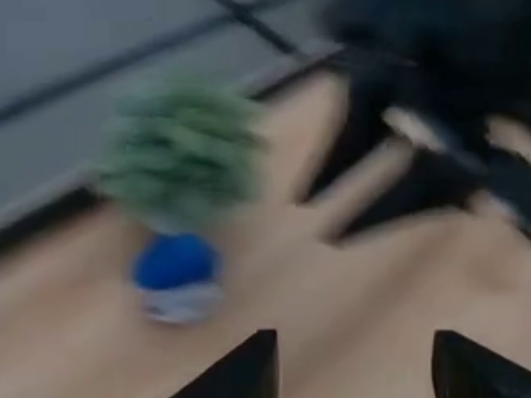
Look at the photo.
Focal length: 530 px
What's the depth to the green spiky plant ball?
0.419 m
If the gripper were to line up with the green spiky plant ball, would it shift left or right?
left
